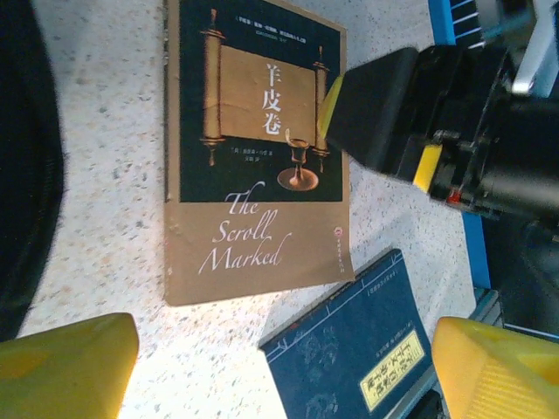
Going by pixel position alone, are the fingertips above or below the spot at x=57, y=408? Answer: above
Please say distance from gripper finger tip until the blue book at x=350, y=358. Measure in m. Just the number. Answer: 0.239
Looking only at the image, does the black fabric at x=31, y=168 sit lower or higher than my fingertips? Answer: higher
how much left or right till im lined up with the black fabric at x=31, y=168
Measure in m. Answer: 0.098 left
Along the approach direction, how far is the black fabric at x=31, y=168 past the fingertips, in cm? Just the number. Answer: 5.4
